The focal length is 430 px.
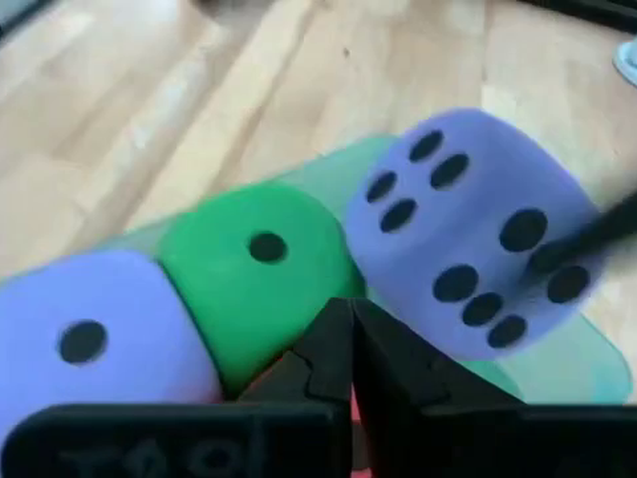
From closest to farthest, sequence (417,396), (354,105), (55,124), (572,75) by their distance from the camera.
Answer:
(417,396), (55,124), (354,105), (572,75)

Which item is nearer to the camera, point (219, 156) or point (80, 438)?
point (80, 438)

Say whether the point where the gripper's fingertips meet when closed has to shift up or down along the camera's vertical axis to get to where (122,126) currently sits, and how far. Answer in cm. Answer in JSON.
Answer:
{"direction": "up", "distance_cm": 10.6}

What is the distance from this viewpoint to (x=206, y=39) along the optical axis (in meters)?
0.410

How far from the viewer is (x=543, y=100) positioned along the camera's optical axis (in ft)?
1.451

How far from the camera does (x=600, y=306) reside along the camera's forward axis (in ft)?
1.009

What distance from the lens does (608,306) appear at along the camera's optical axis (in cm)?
30.9

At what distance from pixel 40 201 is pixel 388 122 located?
281 millimetres

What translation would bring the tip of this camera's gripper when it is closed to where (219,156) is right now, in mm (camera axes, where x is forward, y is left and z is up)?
(218, 84, 83)

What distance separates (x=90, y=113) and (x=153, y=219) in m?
0.117

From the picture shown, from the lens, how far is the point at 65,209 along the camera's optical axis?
28.0cm

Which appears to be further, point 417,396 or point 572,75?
point 572,75

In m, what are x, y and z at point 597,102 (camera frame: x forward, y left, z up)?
(0.455, -0.294, 0.143)

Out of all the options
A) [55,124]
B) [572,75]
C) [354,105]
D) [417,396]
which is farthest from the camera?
[572,75]

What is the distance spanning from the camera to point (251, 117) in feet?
1.171

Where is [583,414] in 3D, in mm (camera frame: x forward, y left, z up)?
(34, -21, -14)

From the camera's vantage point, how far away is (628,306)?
312 mm

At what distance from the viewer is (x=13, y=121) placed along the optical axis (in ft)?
1.025

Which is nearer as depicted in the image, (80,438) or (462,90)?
(80,438)

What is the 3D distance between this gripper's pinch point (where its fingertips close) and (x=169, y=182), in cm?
23.6

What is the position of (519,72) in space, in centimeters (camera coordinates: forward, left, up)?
(46.4, -21.6, 18.0)

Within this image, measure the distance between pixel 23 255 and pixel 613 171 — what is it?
0.477m

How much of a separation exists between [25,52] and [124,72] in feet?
0.278

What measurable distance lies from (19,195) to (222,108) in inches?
6.50

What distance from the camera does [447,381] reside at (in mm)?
63

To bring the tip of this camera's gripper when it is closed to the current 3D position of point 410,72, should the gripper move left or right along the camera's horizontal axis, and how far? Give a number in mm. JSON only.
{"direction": "right", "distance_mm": 85}

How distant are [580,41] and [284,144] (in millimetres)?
421
